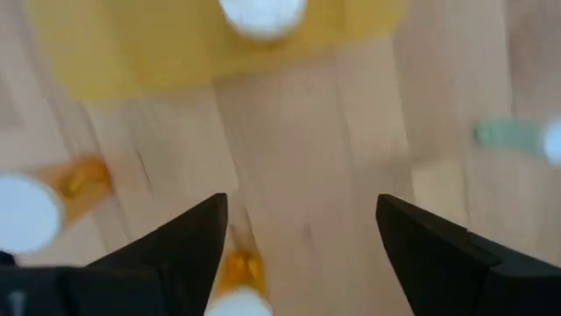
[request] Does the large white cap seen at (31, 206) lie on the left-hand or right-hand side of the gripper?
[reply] Left
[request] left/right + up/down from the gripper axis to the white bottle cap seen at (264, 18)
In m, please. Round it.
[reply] 0.02 m left; 0.07 m up
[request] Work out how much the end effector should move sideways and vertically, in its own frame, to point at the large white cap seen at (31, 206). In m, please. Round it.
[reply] 0.14 m left; 0.02 m down
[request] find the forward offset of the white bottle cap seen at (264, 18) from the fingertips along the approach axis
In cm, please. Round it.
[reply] About 6 cm
